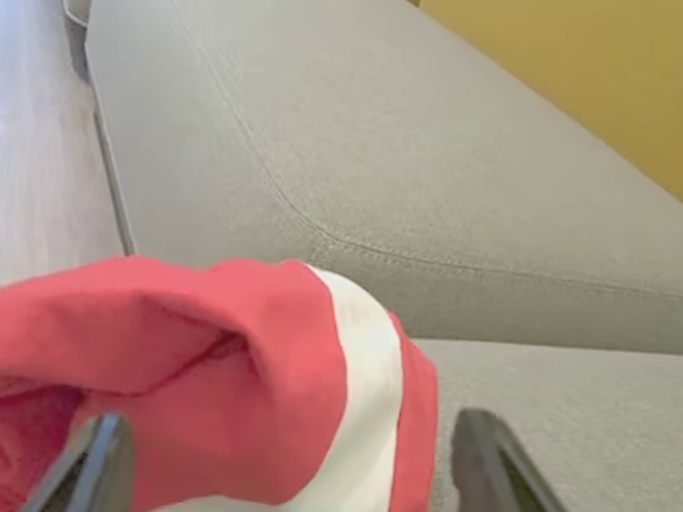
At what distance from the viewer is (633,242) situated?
0.75 metres

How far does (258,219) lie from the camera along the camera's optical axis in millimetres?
617

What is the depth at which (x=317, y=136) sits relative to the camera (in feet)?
2.36

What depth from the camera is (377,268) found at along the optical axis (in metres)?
0.58

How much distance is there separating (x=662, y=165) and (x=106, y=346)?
3.021 feet

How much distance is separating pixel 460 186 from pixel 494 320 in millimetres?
137

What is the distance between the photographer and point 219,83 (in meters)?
0.82

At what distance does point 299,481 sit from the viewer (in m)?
0.20

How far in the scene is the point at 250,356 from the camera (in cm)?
20.8

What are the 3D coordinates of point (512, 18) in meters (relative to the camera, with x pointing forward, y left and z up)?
(1.350, -0.271, 0.374)

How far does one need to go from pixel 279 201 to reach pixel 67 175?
30.85 inches

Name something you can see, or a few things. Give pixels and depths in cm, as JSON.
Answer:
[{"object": "crumpled red garment", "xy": [224, 370], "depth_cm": 21.2}]

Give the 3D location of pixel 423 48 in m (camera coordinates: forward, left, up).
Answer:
(1.110, -0.107, 0.272)

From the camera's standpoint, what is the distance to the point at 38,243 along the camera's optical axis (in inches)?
42.87
